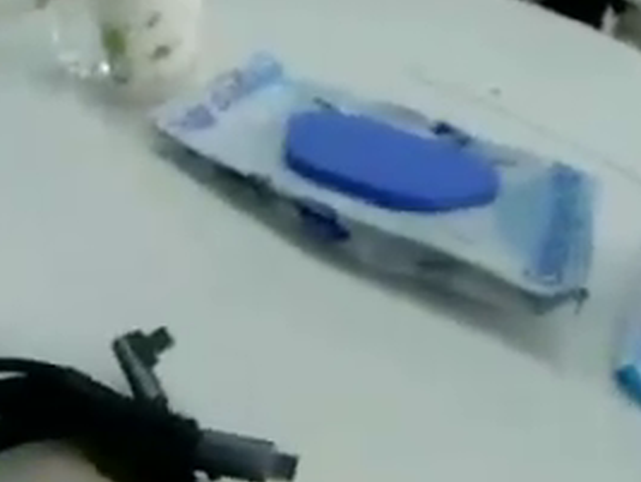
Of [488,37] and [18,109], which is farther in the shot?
[488,37]

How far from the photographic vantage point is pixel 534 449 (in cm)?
14.0

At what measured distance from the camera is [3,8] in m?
1.526

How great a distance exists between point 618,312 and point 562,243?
0.048 m

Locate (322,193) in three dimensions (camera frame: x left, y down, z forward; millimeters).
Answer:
(-1, -19, 208)

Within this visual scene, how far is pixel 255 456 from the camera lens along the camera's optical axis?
0.359ft

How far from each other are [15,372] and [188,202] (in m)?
0.106

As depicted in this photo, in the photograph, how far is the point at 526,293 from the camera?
0.170 metres

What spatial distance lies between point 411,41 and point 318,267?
1.111ft

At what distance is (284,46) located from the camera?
1.299 feet

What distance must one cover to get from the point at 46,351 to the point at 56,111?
195 mm

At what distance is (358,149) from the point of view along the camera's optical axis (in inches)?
9.34

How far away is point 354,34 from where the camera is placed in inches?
17.50

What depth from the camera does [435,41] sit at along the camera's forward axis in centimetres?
46.1

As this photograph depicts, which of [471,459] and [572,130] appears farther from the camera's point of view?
[572,130]

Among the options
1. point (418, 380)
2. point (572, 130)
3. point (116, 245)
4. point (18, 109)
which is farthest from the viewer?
point (572, 130)

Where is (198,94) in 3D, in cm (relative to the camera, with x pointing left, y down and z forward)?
(6.2, -7.9, 25.9)

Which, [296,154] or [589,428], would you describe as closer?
[589,428]

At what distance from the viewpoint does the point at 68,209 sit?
0.202 metres

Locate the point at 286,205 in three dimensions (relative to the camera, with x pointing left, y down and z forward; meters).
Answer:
(0.014, -0.015, 0.211)

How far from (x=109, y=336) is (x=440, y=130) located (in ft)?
0.695

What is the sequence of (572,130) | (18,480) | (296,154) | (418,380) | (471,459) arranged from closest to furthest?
(18,480)
(471,459)
(418,380)
(296,154)
(572,130)

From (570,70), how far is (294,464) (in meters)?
0.512
